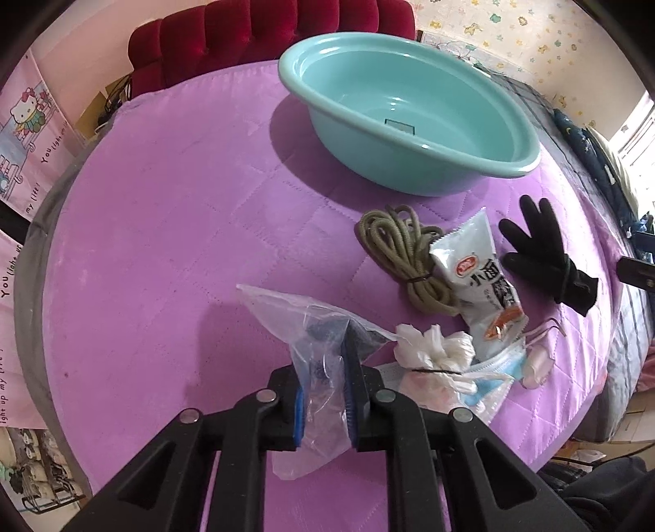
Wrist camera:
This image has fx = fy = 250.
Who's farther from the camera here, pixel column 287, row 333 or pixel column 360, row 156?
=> pixel column 360, row 156
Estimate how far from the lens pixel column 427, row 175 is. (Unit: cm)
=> 16.5
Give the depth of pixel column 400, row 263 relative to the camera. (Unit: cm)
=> 18.6
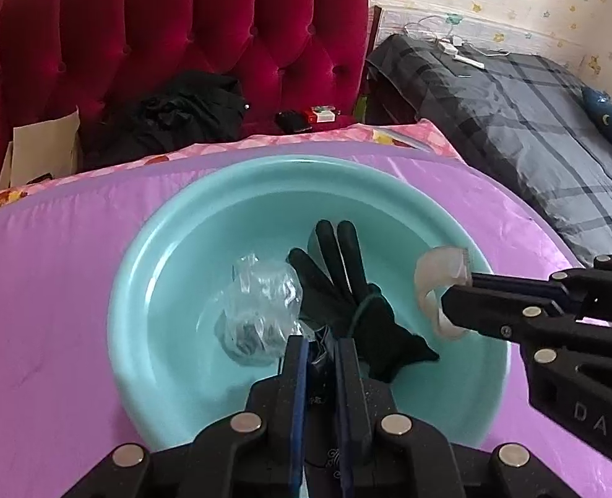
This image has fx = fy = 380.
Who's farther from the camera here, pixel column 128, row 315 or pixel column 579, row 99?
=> pixel column 579, row 99
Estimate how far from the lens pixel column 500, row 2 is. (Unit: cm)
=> 123.2
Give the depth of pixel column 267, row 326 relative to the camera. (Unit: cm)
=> 25.2
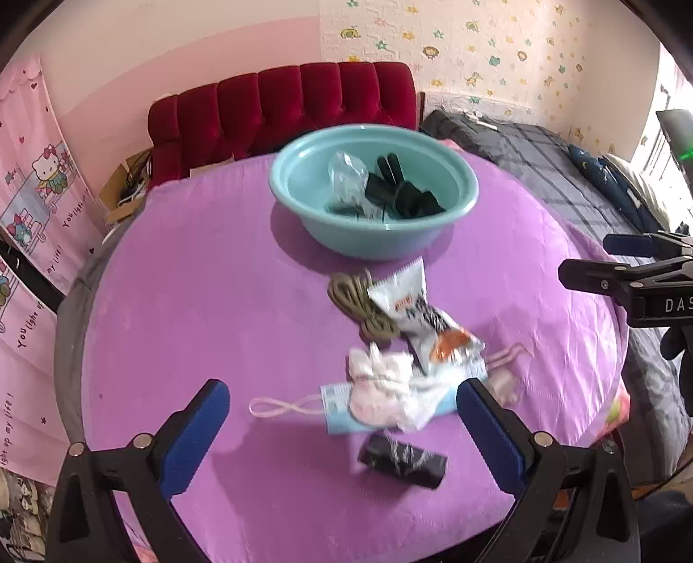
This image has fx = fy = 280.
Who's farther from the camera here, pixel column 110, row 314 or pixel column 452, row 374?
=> pixel column 110, row 314
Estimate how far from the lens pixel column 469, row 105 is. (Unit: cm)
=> 125.9
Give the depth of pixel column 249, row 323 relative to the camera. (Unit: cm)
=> 32.2
